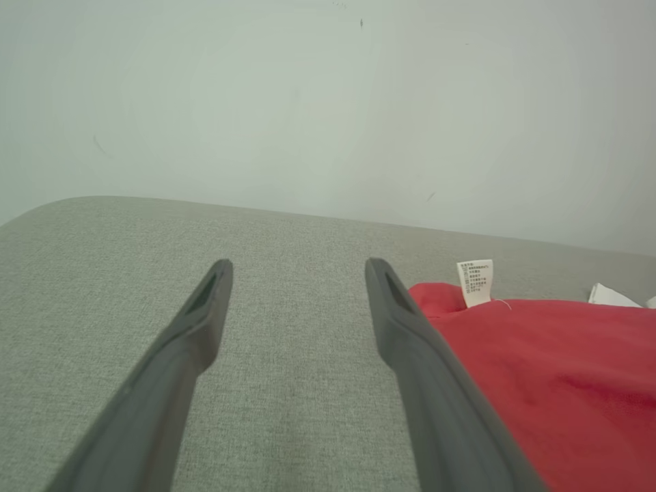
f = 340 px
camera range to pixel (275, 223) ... 39 centimetres
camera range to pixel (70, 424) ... 16 centimetres
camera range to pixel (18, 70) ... 45 centimetres
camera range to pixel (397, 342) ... 8 centimetres
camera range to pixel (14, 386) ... 17 centimetres
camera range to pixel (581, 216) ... 68 centimetres
